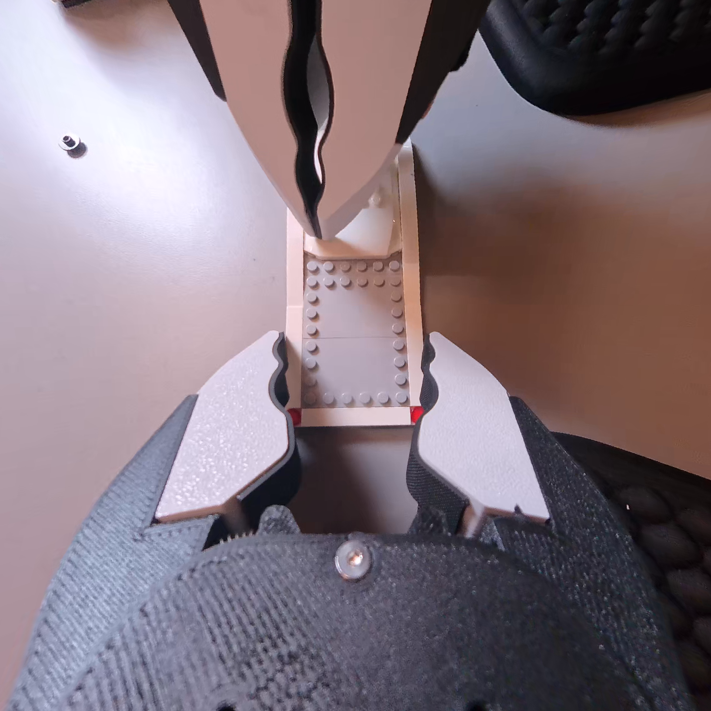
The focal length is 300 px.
the depth at the surface at (461, 531) (mm)?
about 67 mm

Say which is more distant from the camera: the surface at (697, 22) or the surface at (275, 53).
the surface at (697, 22)

Please tell me the depth of the surface at (155, 265) as seen from the camera. Answer in mm.
about 153 mm

Which one is closer to the lens, the surface at (438, 133) or the surface at (433, 463), in this image?
the surface at (433, 463)

From where this photo was taken, how far away is the surface at (324, 279) (mm)?
about 145 mm

